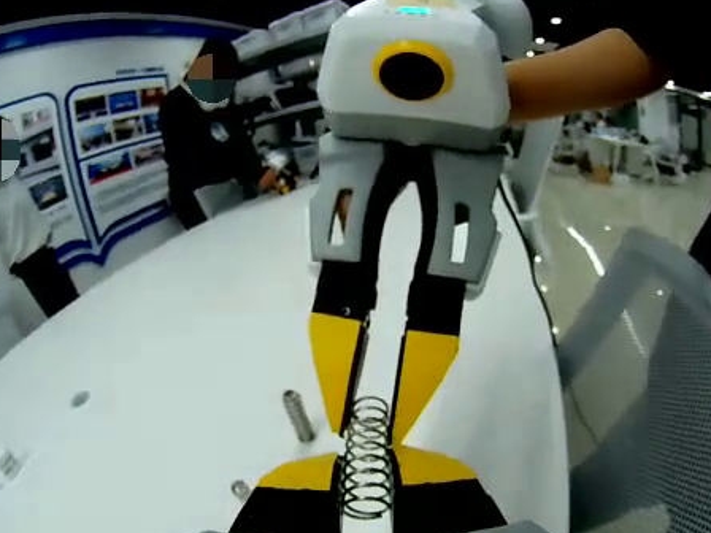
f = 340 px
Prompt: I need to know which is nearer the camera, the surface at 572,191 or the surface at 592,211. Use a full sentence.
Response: Of the surface at 572,191 and the surface at 592,211, the camera is closer to the surface at 592,211.

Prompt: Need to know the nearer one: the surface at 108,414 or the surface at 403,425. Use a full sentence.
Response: In the comparison between the surface at 108,414 and the surface at 403,425, the closer to the camera is the surface at 403,425.

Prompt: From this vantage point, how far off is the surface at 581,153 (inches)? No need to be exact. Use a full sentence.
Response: The distance between the lens and the surface at 581,153 is 151 inches.

